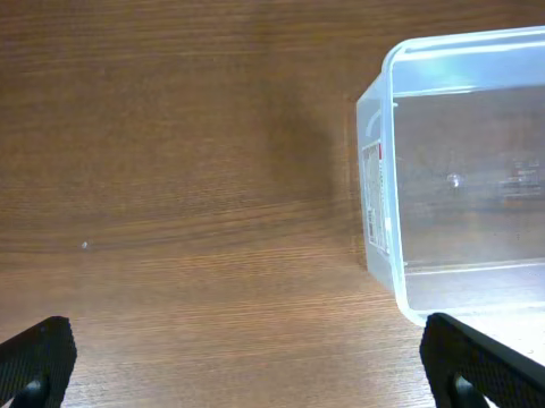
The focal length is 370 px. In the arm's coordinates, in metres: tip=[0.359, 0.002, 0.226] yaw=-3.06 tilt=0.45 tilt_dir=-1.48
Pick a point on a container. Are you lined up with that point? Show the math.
Container: at (485, 117)
Going straight down, the gripper lands at: (250, 242)
Offset right in the image ≈ 0.210 m
Offset up in the image ≈ 0.115 m
Image right, in the arm's axes = (cos(yaw), sin(yaw)) = (cos(-3.06), sin(-3.06)) = (-0.997, -0.082)
Image up, in the arm's axes = (-sin(yaw), cos(yaw)) = (0.082, -0.997)
Move = offset right × image right + offset up × image up = 0.210 × (-0.997, -0.082) + 0.115 × (0.082, -0.997) = (-0.200, -0.132) m
New position = tip + move = (0.359, 0.002) + (-0.200, -0.132) = (0.159, -0.130) m
Length of the move = √((-0.200)² + (-0.132)²) = 0.240 m
Lined up (within 0.02 m)? 0.240 ≥ 0.02, so no
